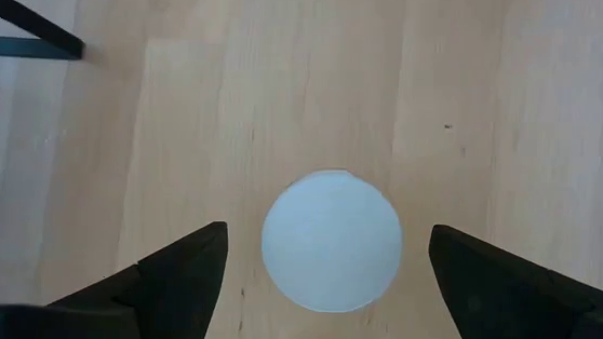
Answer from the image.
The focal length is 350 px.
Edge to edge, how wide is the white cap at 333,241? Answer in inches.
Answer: about 1.8 inches
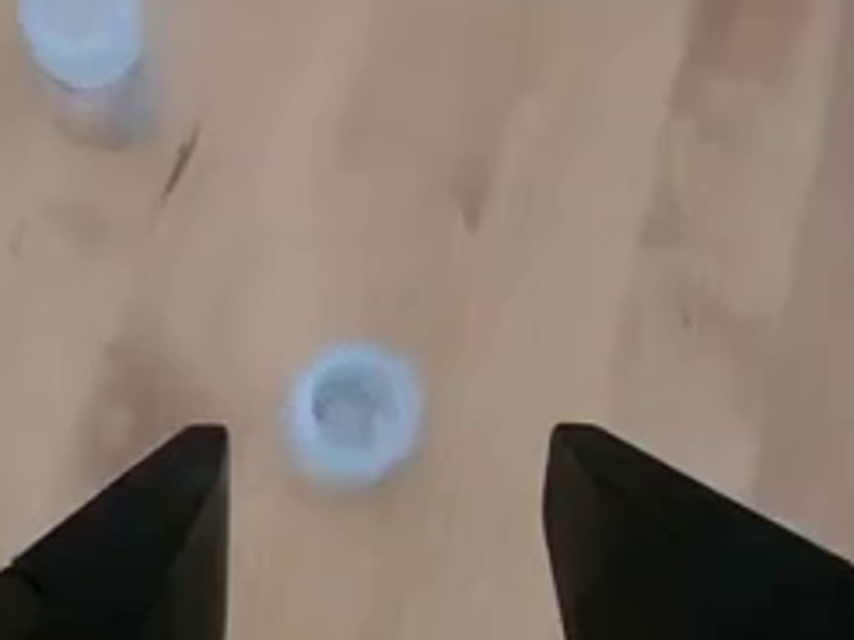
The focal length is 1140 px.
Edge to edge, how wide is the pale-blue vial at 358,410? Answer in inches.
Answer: about 1.3 inches
